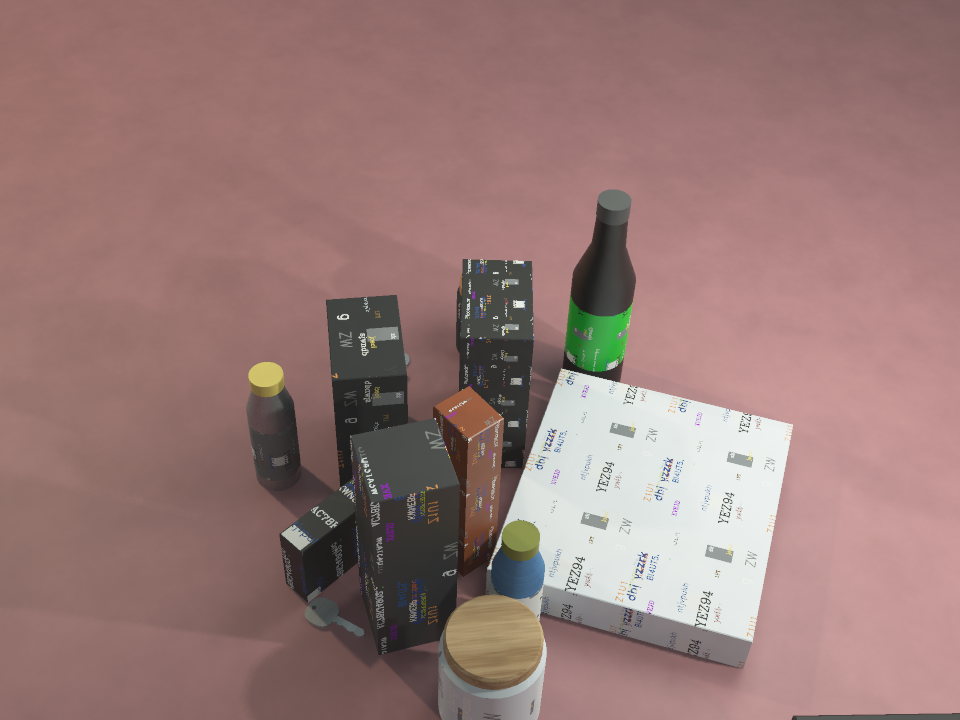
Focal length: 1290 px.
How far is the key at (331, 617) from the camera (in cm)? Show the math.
Actual size ~ 5.5 cm
Edges: (308, 606), (364, 634)
Size in pixels = sqrt((364 - 308)**2 + (634 - 606)**2) = 63 px
Depth = focal length * actual size / size in pixels = 1290 * 5.5 / 63 = 112.6 cm
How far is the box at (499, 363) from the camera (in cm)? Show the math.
Actual size ~ 6.3 cm
Edges: (459, 362), (531, 364)
Size in pixels = sqrt((531 - 459)**2 + (364 - 362)**2) = 72 px
Depth = focal length * actual size / size in pixels = 1290 * 6.3 / 72 = 112.9 cm
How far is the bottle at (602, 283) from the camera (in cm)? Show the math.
Actual size ~ 5.8 cm
Edges: (572, 279), (634, 288)
Size in pixels = sqrt((634 - 572)**2 + (288 - 279)**2) = 63 px
Depth = focal length * actual size / size in pixels = 1290 * 5.8 / 63 = 118.8 cm
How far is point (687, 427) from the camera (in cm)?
121.6
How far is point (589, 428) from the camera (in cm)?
121.1
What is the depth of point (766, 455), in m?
1.195
